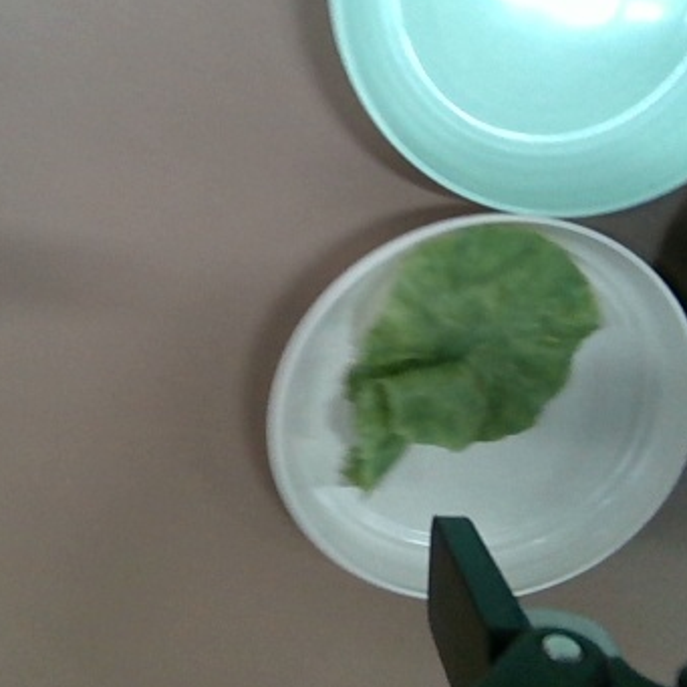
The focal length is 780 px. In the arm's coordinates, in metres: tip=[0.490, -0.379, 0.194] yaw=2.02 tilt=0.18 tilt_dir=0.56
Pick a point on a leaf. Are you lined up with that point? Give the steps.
Leaf: at (478, 331)
Where the gripper would land: (218, 276)
Error right in the picture ≈ 0.119 m
Error up in the picture ≈ -0.026 m
Picture right, in the arm's axes = (cos(yaw), sin(yaw)) = (cos(2.02), sin(2.02)) = (-0.434, 0.901)
Picture up, in the arm's axes = (-sin(yaw), cos(yaw)) = (-0.901, -0.434)
Move = error right · picture right + error up · picture up = 0.119 · (-0.434, 0.901) + (-0.026) · (-0.901, -0.434) = (-0.028, 0.119) m
New position = tip + move = (0.490, -0.379) + (-0.028, 0.119) = (0.462, -0.260) m
Length of the move = √((-0.028)² + 0.119²) = 0.122 m
Lined up (within 0.02 m)? 0.122 ≥ 0.02, so no
